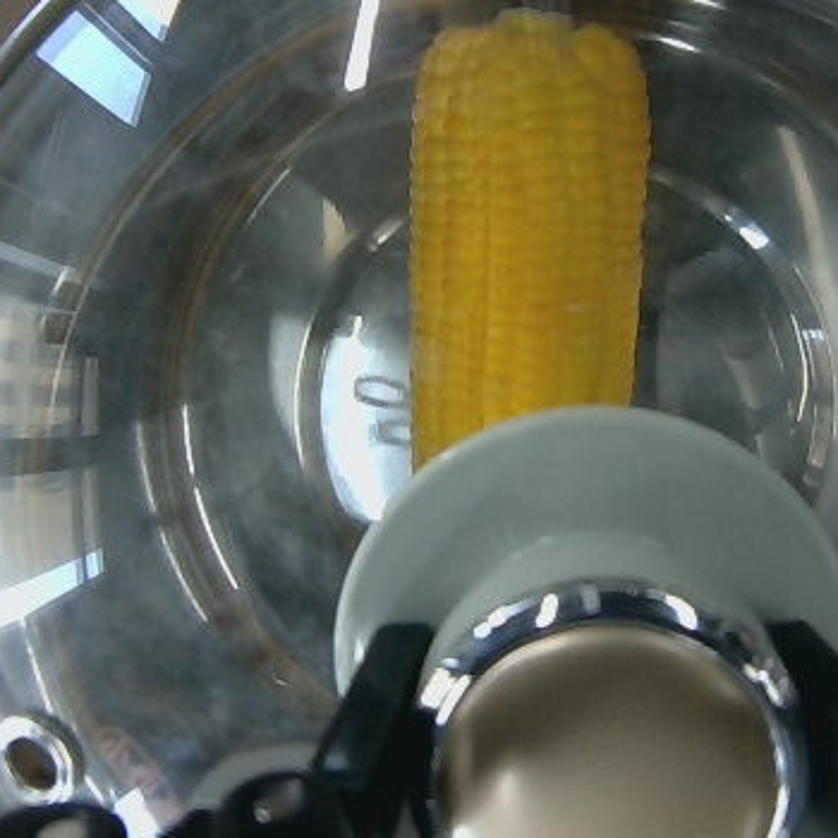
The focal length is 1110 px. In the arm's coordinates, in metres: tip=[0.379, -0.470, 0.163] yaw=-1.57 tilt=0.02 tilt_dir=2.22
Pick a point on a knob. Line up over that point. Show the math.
Knob: pixel (604, 729)
Where the gripper would land: (592, 676)
Offset right in the image: about -0.001 m
Offset up in the image: about 0.008 m (measured parallel to the ground, though from here the point appears below the landing spot)
Image right, in the arm's axes = (cos(yaw), sin(yaw)) = (cos(-1.57), sin(-1.57)) = (0.001, -1.000)
Image up, in the arm's axes = (-sin(yaw), cos(yaw)) = (1.000, 0.001)
Move = offset right * image right + offset up * image up = -0.001 * (0.001, -1.000) + 0.008 * (1.000, 0.001) = (0.008, 0.001) m
Goal = tip + move = (0.379, -0.470) + (0.008, 0.001) = (0.387, -0.469) m
Length of the move = sqrt(0.008^2 + 0.001^2) = 0.008 m
Lined up to begin with (within 0.02 m)? 0.008 < 0.02, so yes
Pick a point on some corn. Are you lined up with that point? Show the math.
Corn: pixel (527, 245)
Where the gripper would land: (592, 676)
Offset right in the image: about -0.009 m
Offset up in the image: about 0.057 m
Image right, in the arm's axes = (cos(yaw), sin(yaw)) = (cos(-1.57), sin(-1.57)) = (0.001, -1.000)
Image up, in the arm's axes = (-sin(yaw), cos(yaw)) = (1.000, 0.001)
Move = offset right * image right + offset up * image up = -0.009 * (0.001, -1.000) + 0.057 * (1.000, 0.001) = (0.057, 0.009) m
Goal = tip + move = (0.379, -0.470) + (0.057, 0.009) = (0.436, -0.461) m
Length of the move = sqrt(0.057^2 + 0.009^2) = 0.058 m
Lined up (within 0.02 m)? 0.058 >= 0.02, so no
